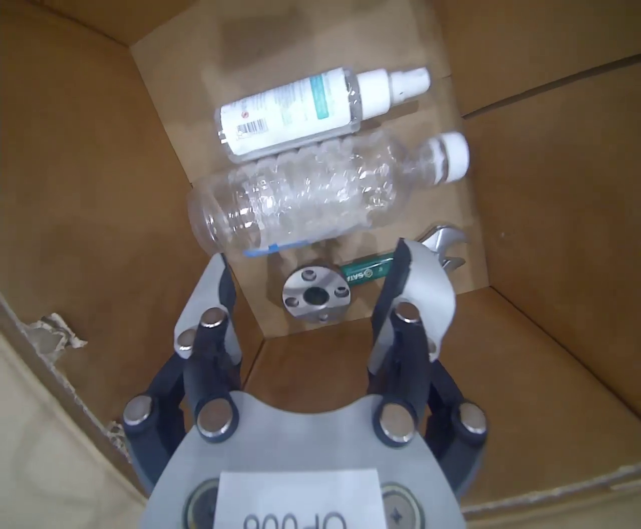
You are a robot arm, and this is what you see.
**What's the minimum gripper opening that fits around the round steel flange at pixel (315,296)?
A) 1.1 inches
B) 2.2 inches**
B

**closer to camera: the brown cardboard box at pixel (75,174) or the round steel flange at pixel (315,296)?
A) the round steel flange
B) the brown cardboard box**
B

